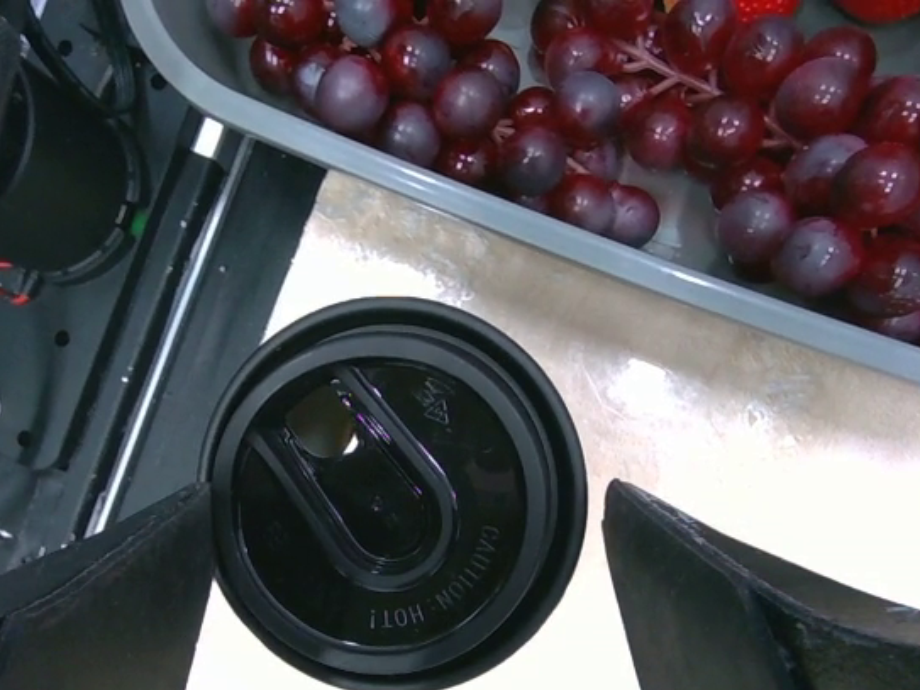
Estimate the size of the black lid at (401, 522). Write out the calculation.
Real size ~ 8.3 cm
Edges: (364, 300), (430, 688)
Size in pixels = sqrt((430 - 364)**2 + (688 - 300)**2) = 394 px
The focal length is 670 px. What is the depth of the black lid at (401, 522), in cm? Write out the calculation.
Depth = focal length * real size / size in pixels = 670 * 8.3 / 394 = 14.1 cm
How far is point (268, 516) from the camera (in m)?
0.144
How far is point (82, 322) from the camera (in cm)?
24.7
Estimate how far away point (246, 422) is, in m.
0.138
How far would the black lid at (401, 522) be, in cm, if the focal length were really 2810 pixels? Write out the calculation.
Depth = focal length * real size / size in pixels = 2810 * 8.3 / 394 = 59.2 cm
